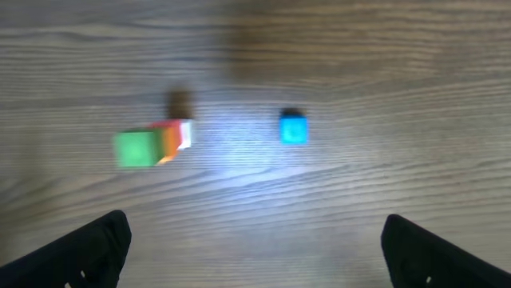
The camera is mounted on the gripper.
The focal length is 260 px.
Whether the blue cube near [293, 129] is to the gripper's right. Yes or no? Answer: yes
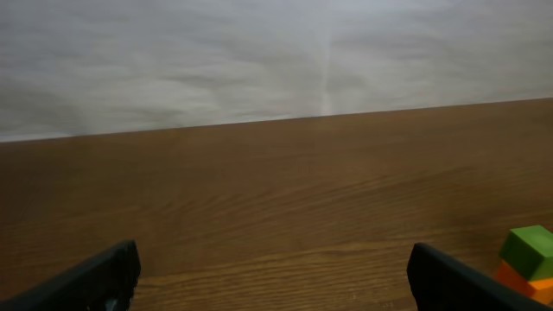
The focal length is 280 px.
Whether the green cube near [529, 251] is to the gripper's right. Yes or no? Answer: yes
